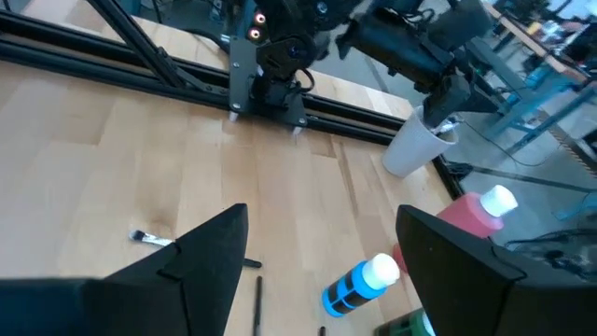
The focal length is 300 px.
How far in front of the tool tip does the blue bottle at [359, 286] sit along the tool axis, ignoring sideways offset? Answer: Roughly 0.130 meters.
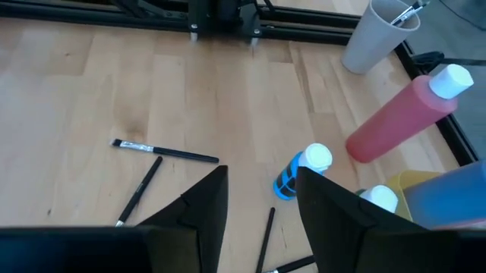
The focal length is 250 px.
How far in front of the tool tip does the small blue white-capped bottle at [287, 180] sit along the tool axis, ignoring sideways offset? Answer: Roughly 0.144 meters.
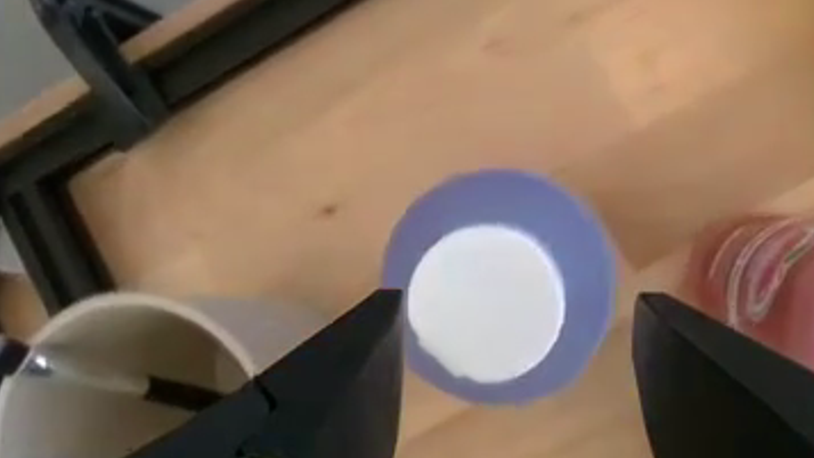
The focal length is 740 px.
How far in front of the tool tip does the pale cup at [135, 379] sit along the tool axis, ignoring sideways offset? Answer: Roughly 0.095 meters.
